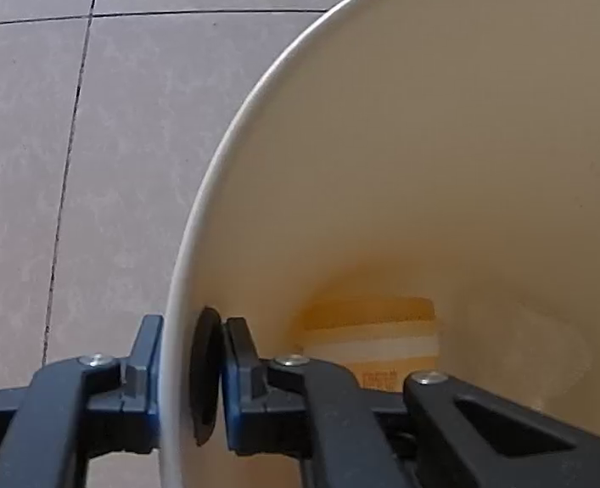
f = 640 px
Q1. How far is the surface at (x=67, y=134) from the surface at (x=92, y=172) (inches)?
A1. A straight line from the surface at (x=67, y=134) to the surface at (x=92, y=172) would be 1.5 in long.

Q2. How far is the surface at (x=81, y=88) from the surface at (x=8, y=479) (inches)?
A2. A straight line from the surface at (x=81, y=88) to the surface at (x=8, y=479) would be 16.1 in long.

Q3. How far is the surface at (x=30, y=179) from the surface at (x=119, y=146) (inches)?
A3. A straight line from the surface at (x=30, y=179) to the surface at (x=119, y=146) would be 2.6 in long.

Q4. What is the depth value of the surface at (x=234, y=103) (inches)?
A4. Relative to the camera, the surface at (x=234, y=103) sits at a depth of 17.0 in.

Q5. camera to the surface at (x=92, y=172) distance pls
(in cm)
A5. The camera sees the surface at (x=92, y=172) at a depth of 40.6 cm.

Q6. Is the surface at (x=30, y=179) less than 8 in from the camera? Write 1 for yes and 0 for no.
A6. 0

